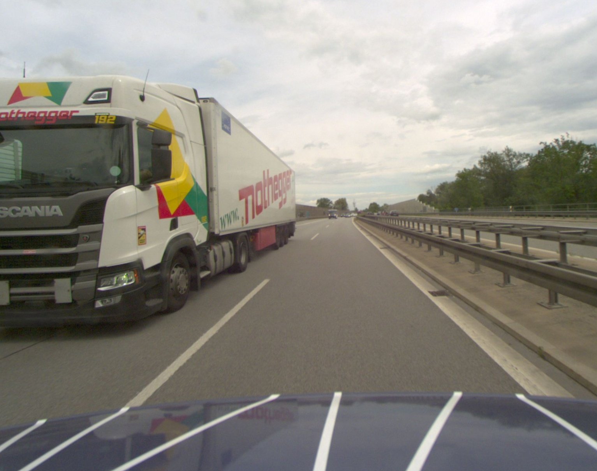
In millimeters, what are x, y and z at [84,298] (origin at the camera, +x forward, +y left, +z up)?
(4889, 2670, -784)

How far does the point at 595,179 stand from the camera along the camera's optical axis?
46798mm

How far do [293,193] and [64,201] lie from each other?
49.0ft

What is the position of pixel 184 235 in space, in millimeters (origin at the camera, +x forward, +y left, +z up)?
(6221, 1882, 6)

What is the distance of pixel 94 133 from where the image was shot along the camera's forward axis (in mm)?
4749

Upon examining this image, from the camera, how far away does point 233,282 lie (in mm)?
8943

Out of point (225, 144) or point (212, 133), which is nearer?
point (212, 133)

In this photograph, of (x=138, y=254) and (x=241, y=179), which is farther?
(x=241, y=179)

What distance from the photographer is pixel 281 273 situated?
1007 cm

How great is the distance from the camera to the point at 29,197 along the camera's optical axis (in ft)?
16.6

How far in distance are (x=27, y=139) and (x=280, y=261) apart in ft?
27.6

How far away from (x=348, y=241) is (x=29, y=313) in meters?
15.6

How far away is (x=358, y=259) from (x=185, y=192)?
23.3 ft

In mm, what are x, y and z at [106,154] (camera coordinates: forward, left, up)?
(6626, 3344, 1445)

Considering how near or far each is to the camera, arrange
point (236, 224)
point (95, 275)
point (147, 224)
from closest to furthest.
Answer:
1. point (95, 275)
2. point (147, 224)
3. point (236, 224)

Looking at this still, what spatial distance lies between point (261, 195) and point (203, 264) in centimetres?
486

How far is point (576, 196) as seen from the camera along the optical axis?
4809 cm

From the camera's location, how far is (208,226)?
7.47m

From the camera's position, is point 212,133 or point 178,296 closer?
point 178,296

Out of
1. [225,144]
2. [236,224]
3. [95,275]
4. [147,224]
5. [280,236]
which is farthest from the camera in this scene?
[280,236]

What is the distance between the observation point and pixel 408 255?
38.5ft

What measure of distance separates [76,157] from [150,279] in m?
3.13

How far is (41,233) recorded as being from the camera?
488cm
